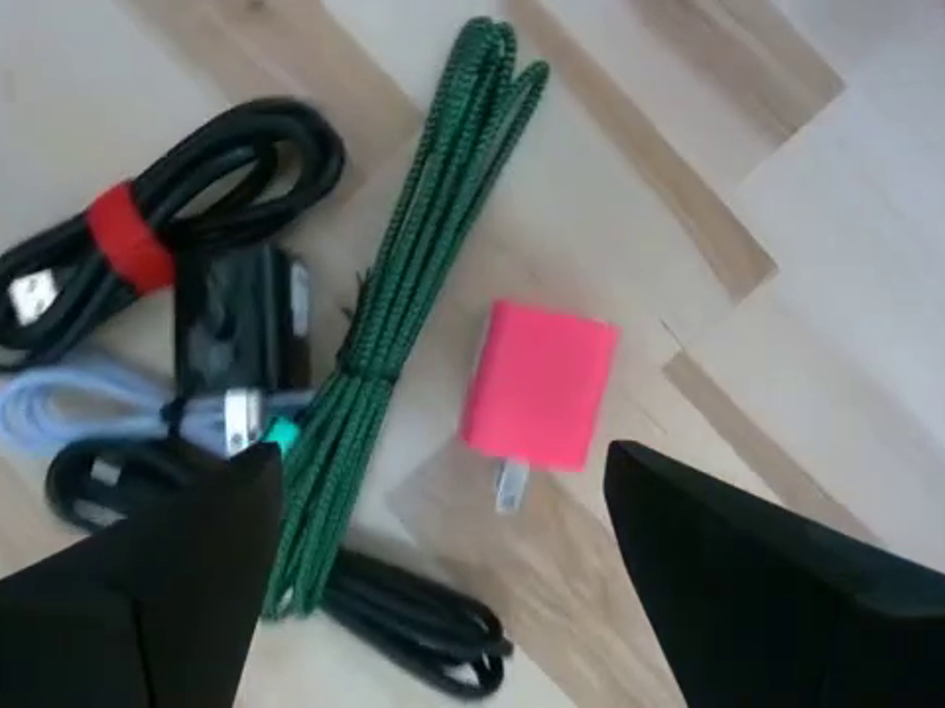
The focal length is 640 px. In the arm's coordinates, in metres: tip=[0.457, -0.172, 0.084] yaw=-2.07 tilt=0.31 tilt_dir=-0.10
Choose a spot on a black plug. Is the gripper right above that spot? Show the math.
Black plug: pixel (231, 323)
Where the gripper would land: (459, 419)
Offset right in the picture ≈ -0.058 m
Offset up in the picture ≈ 0.025 m
Picture right, in the arm's axes = (cos(yaw), sin(yaw)) = (cos(-2.07), sin(-2.07)) = (-0.479, -0.878)
Picture up, in the arm's axes = (-sin(yaw), cos(yaw)) = (0.878, -0.479)
Move = offset right · picture right + offset up · picture up = -0.058 · (-0.479, -0.878) + 0.025 · (0.878, -0.479) = (0.050, 0.039) m
Goal = tip + move = (0.457, -0.172) + (0.050, 0.039) = (0.507, -0.133) m
Length of the move = √(0.050² + 0.039²) = 0.063 m
Lined up (within 0.02 m)? 0.063 ≥ 0.02, so no
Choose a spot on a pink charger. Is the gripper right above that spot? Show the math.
Pink charger: pixel (542, 386)
Where the gripper would land: (459, 419)
Offset right in the picture ≈ 0.021 m
Offset up in the picture ≈ 0.009 m
Picture right, in the arm's axes = (cos(yaw), sin(yaw)) = (cos(-2.07), sin(-2.07)) = (-0.479, -0.878)
Picture up, in the arm's axes = (-sin(yaw), cos(yaw)) = (0.878, -0.479)
Move = offset right · picture right + offset up · picture up = 0.021 · (-0.479, -0.878) + 0.009 · (0.878, -0.479) = (-0.002, -0.023) m
Goal = tip + move = (0.457, -0.172) + (-0.002, -0.023) = (0.455, -0.195) m
Length of the move = √((-0.002)² + (-0.023)²) = 0.023 m
Lined up (within 0.02 m)? 0.023 ≥ 0.02, so no
